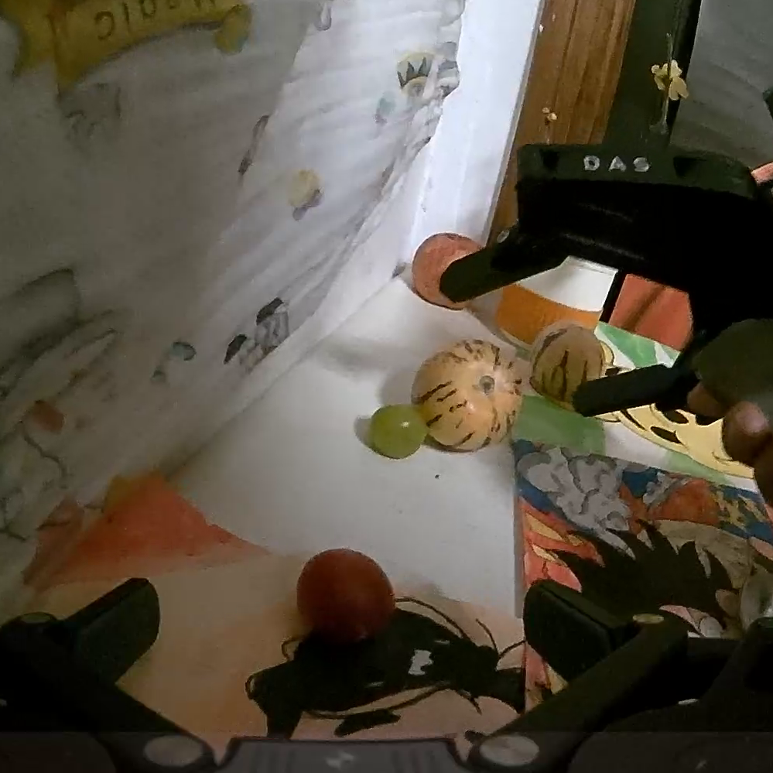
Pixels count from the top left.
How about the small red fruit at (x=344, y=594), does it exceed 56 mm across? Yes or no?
no
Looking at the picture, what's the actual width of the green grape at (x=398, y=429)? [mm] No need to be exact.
approx. 29 mm
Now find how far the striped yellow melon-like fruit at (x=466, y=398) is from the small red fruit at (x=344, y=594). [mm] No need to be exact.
approx. 123 mm
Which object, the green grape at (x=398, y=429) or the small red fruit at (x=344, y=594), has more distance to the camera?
the green grape
